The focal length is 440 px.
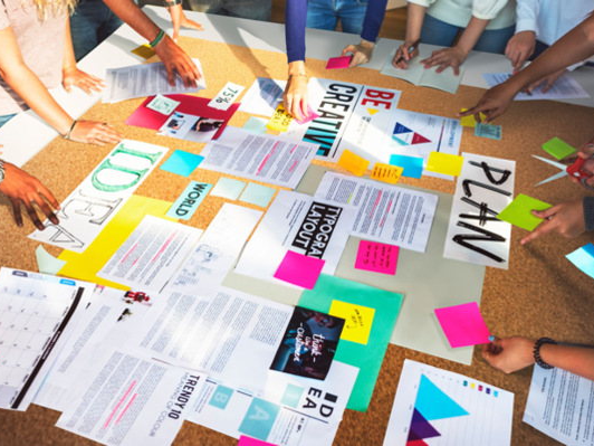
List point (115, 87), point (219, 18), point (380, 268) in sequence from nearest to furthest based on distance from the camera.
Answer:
1. point (380, 268)
2. point (115, 87)
3. point (219, 18)

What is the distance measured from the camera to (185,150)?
44.6 inches

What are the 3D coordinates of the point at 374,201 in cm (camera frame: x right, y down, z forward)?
(18, -5, 100)

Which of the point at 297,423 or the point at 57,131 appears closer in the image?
the point at 297,423

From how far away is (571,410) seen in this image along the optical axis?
70cm

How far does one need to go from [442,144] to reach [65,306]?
3.12 feet

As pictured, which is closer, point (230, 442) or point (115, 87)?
point (230, 442)

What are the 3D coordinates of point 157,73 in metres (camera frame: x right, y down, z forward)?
(-0.44, -0.48, 1.38)

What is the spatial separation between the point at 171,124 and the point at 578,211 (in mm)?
1006

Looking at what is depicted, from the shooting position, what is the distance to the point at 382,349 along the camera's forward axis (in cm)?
76

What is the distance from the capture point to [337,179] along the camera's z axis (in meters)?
1.06

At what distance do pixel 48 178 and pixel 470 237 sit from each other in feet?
3.26

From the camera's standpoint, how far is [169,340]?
77 centimetres

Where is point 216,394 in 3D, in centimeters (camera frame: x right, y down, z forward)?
(-13, 28, 71)

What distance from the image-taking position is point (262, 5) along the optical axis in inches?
68.8

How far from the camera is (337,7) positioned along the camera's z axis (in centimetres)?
158

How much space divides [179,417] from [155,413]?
39 mm

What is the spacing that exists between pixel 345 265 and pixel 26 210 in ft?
2.42

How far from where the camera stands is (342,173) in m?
1.07

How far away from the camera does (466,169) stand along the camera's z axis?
1079mm

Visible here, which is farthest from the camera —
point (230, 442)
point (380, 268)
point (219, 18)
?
point (219, 18)

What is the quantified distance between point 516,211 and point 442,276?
0.27m
